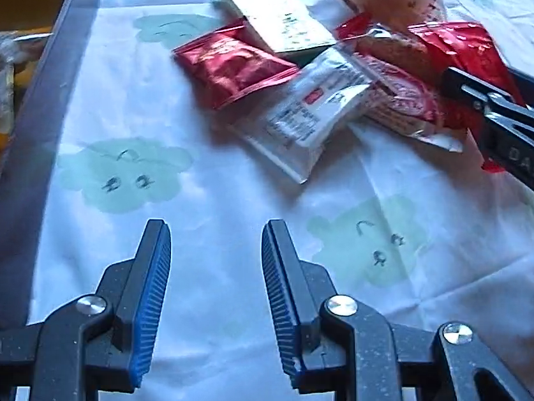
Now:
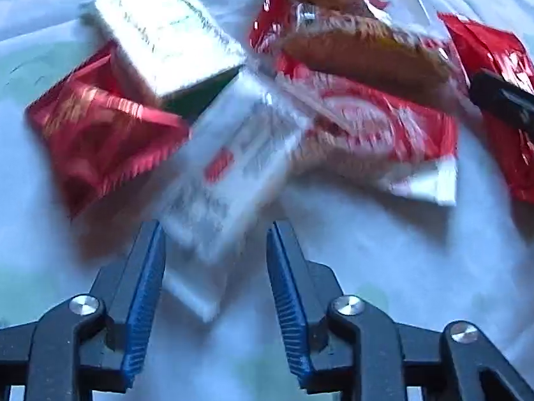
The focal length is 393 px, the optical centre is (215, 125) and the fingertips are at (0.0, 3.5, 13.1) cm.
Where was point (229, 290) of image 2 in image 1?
[313, 172]
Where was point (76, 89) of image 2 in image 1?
[222, 37]
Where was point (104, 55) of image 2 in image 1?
[238, 24]
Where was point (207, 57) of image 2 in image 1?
[309, 37]
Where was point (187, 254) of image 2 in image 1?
[289, 142]
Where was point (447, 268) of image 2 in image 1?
[456, 199]
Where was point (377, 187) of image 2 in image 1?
[410, 137]
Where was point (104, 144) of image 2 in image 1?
[242, 70]
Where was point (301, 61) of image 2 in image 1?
[368, 52]
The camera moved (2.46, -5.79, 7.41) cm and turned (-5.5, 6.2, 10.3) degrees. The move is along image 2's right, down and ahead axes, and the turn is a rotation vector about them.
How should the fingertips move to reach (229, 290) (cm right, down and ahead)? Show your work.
Match in image 1: (313, 172)
Lens distortion: small
With the camera's turn undone = (313, 172) rotated by (5.5, -6.2, -10.3) degrees = (272, 120)
Shift in y = 120 - 290 = -170 px
Pixels from centre = 120 - 125 = -5 px
Depth = (focal length * move down - pixels from centre * move ahead) / shift = (393 * (-5.79) - (-5) * 7.41) / (-170) = (-2275.47 - (-37.05)) / (-170) = -2238.42 / (-170) = 13.2 cm
Right of the camera ~ 0.5 cm
Down from the camera ~ 5.9 cm
From the fingertips = (right, down, depth) - fingertips = (0.5, 5.9, 13.2) - (0.0, 3.5, 13.1) = (0.5, 2.4, 0.1) cm
Between the fingers? no
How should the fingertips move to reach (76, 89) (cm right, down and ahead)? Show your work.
Match in image 1: (222, 37)
Lens distortion: small
With the camera's turn undone = (222, 37) rotated by (5.5, -6.2, -10.3) degrees = (159, 0)
Shift in y = 0 - 89 = -89 px
Pixels from centre = 0 - 125 = -125 px
Depth = (focal length * move down - pixels from centre * move ahead) / shift = (393 * (-5.79) - (-125) * 7.41) / (-89) = (-2275.47 - (-926.25)) / (-89) = -1349.22 / (-89) = 15.2 cm
Right of the camera ~ -5.6 cm
Down from the camera ~ -1.5 cm
From the fingertips = (right, down, depth) - fingertips = (-5.6, -1.5, 15.2) - (0.0, 3.5, 13.1) = (-5.6, -5.0, 2.1) cm
Between the fingers? no
